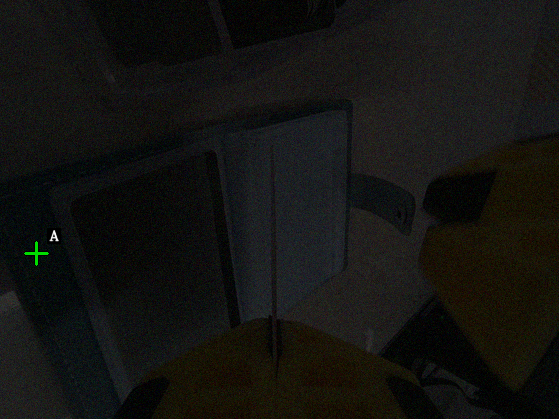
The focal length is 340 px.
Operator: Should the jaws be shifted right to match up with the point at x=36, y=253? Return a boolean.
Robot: False
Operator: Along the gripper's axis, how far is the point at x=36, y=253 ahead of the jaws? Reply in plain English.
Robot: Roughly 0.7 centimeters.
